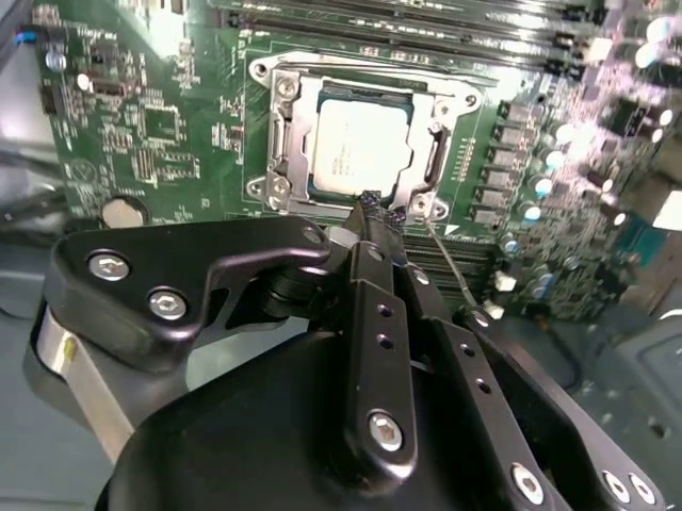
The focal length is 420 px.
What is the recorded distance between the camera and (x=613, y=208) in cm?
21.1

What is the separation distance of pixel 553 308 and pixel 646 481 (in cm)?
18.4

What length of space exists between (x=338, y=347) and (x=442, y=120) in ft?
0.457

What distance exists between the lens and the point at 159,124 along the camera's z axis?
0.639ft

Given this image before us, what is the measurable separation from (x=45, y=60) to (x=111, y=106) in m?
0.030

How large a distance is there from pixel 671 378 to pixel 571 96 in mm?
131

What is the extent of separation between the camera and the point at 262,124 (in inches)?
7.68

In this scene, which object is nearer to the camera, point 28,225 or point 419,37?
point 419,37

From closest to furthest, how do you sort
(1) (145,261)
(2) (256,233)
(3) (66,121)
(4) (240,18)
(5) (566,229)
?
1. (1) (145,261)
2. (2) (256,233)
3. (4) (240,18)
4. (3) (66,121)
5. (5) (566,229)

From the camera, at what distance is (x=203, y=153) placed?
0.664 feet

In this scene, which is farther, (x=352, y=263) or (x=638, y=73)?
(x=638, y=73)

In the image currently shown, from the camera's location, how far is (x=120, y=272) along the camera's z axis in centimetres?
7.2

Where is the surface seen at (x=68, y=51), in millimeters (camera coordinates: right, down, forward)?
(-115, -86, 178)

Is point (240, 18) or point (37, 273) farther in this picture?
point (37, 273)

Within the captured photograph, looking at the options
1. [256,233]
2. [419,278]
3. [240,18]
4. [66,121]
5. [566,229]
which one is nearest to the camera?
[256,233]

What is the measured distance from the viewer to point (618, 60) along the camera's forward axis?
0.181 metres

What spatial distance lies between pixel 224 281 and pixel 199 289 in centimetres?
1.3

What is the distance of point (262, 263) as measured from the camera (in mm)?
96

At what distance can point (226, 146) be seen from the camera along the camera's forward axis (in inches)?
7.89

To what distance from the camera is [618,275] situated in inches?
8.80

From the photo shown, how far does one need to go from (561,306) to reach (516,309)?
2.7 cm

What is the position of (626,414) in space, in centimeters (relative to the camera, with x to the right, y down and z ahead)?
(13.0, 7.3, 19.0)

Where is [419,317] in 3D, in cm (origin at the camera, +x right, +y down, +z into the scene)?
(2.0, 1.6, 10.4)
